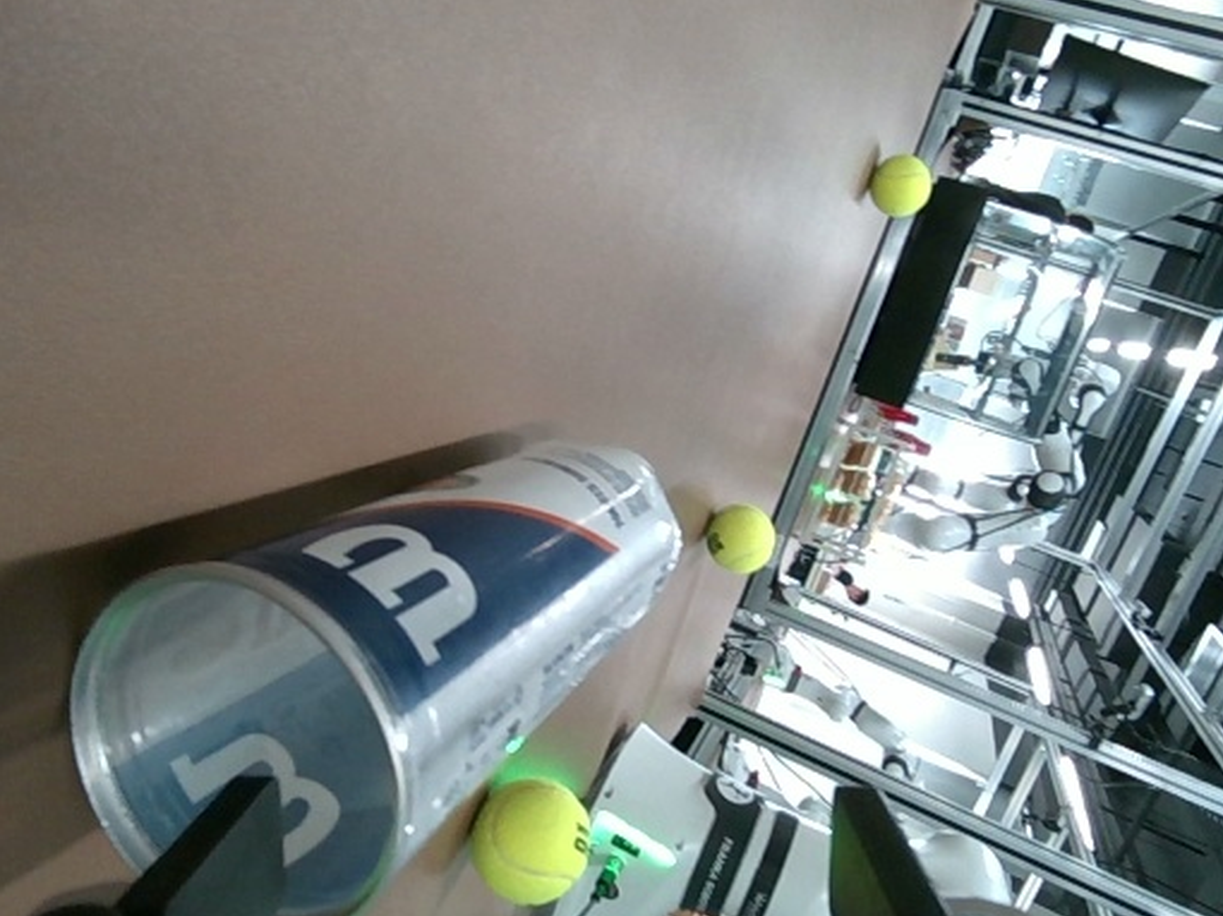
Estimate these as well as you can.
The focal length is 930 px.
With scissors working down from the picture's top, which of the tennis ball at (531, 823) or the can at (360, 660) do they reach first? the can
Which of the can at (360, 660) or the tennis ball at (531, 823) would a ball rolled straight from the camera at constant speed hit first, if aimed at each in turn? the can
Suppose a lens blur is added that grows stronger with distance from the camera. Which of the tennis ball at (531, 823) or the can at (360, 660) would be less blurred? the can
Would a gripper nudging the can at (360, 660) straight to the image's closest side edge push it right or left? left
